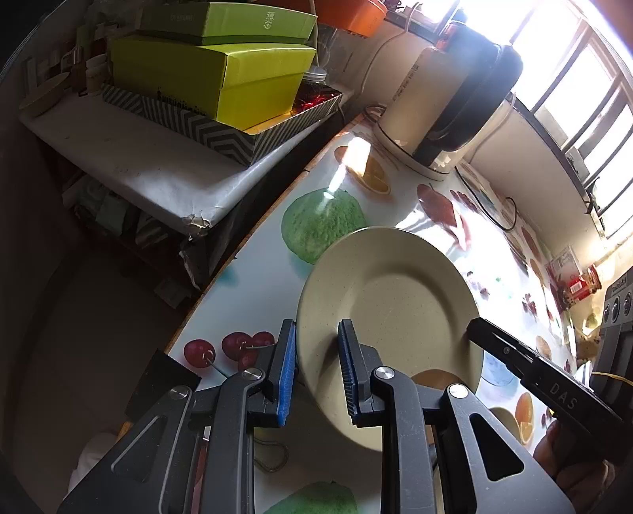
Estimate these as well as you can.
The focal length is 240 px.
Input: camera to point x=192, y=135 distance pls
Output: 19.6 centimetres
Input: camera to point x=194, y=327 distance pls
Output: 12.9 centimetres
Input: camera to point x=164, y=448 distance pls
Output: 4.1 centimetres
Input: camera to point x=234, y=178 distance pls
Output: 19.4 centimetres
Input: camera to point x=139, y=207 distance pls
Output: 16.3 centimetres
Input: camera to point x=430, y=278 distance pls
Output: 16.3 centimetres
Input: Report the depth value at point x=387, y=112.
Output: 29.3 centimetres
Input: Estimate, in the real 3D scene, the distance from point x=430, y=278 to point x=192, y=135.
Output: 25.2 centimetres
